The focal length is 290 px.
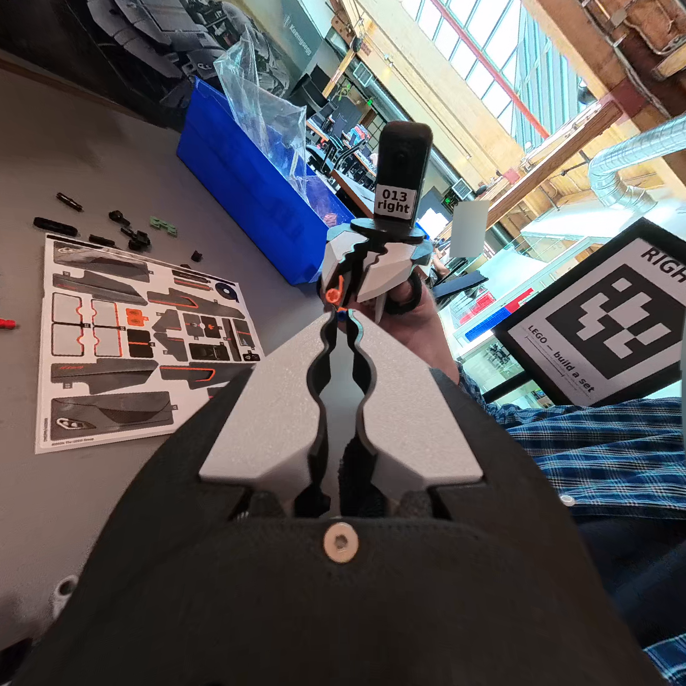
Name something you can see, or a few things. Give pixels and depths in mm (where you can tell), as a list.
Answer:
- small blue pin (339,316)
- desk (93,501): 142 mm
- blue bin (252,208): 407 mm
- sticker sheet (130,334): 204 mm

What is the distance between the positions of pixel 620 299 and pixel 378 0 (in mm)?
7098

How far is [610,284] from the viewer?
0.527m

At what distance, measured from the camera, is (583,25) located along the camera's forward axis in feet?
9.080

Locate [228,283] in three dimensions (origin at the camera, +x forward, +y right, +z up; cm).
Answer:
(31.7, -12.6, 6.5)

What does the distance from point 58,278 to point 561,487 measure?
40.6 cm

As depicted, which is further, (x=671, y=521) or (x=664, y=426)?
(x=664, y=426)

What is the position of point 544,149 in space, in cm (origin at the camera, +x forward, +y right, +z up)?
(421.8, 295.1, 283.6)

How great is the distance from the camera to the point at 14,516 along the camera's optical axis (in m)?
0.123

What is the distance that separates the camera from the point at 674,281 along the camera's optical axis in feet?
1.555

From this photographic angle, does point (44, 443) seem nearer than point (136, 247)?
Yes

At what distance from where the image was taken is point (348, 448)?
291mm

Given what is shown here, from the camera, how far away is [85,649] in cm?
3.9

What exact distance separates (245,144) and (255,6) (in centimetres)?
22.8

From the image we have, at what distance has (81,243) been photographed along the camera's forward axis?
21.9cm

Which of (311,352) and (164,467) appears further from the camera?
(311,352)

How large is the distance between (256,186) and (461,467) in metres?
0.431

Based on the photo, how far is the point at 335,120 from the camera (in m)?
4.850
